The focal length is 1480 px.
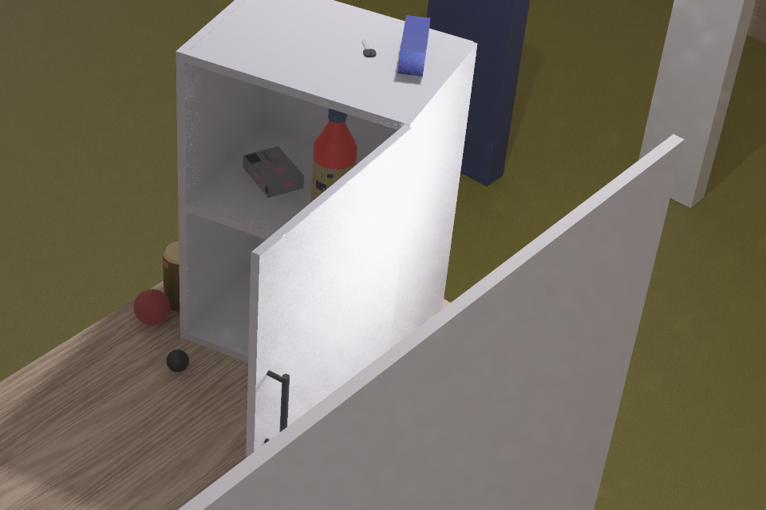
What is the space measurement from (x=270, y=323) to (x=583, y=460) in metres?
0.83

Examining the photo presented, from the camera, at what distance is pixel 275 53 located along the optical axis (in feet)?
7.58

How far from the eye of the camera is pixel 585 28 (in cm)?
536.9

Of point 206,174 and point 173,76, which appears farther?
point 173,76

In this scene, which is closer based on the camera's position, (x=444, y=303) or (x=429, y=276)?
(x=429, y=276)

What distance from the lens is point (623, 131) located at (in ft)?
15.94

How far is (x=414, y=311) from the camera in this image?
8.371 feet

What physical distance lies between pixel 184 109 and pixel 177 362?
1.549 feet

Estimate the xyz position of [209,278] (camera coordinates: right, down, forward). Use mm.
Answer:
(-312, 42, 2664)

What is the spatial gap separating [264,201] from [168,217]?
73.94 inches

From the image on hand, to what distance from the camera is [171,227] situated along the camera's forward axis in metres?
4.29

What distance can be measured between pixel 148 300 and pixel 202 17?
274.8cm

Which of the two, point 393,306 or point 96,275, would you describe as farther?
point 96,275

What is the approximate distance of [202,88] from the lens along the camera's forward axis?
2.39m

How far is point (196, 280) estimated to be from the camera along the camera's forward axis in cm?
261.4

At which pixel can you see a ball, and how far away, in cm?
(177, 360), 257.0 cm

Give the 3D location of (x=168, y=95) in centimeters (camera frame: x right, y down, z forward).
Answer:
(-69.7, -52.1, 482.6)

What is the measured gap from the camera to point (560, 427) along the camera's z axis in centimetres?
244.7
